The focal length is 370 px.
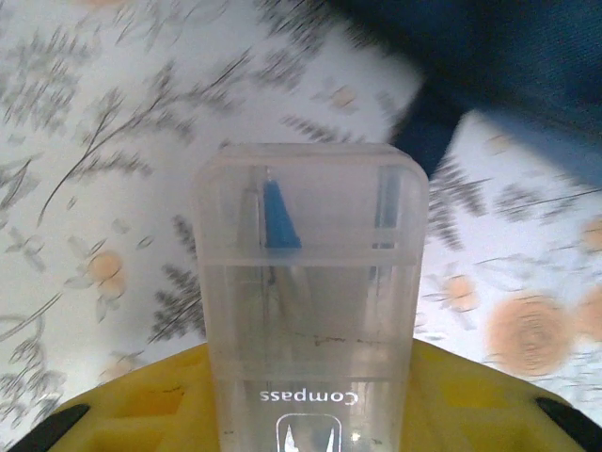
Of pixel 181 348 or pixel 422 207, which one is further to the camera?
pixel 181 348

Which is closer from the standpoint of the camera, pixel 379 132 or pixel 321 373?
pixel 321 373

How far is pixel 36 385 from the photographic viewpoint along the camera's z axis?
15.3cm

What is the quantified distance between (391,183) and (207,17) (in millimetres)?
132

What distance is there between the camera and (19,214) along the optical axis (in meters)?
0.151

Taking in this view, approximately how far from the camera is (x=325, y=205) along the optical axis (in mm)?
68

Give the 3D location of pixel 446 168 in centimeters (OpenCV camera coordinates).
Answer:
(6.4, -2.6, 16.4)

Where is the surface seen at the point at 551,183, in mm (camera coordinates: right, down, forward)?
(115, -20, 168)

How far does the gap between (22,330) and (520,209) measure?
22.5 cm

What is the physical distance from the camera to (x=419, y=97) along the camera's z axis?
0.534 ft

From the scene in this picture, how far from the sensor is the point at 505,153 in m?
0.166

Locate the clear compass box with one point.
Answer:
(310, 282)

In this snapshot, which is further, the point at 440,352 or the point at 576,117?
the point at 576,117

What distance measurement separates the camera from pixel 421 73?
162 mm

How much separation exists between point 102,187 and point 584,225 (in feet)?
0.714

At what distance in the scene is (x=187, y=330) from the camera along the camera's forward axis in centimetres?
15.7

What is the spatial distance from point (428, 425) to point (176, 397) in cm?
4.8

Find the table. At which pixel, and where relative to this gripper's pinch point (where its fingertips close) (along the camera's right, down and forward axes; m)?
[85, 188], offset (-0.094, -0.050, 0.059)

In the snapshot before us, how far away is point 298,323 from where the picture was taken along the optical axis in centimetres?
7.5
